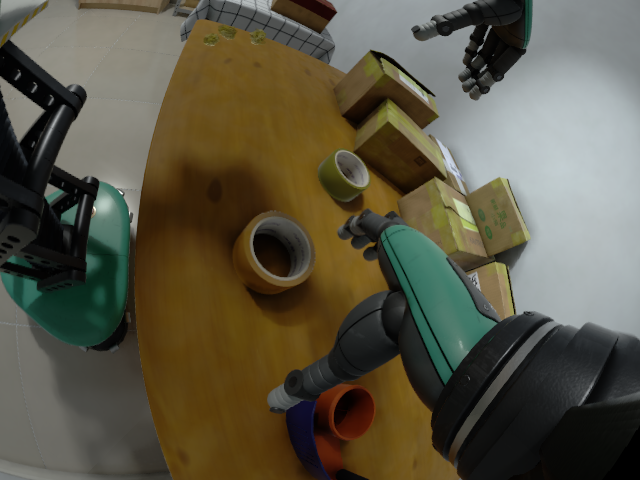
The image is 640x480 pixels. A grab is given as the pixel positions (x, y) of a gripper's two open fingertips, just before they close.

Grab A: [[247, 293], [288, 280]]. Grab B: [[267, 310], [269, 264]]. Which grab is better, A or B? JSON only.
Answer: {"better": "B", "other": "finger_hits_object"}

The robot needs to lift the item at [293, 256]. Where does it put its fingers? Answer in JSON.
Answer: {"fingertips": [[244, 219], [259, 240]]}

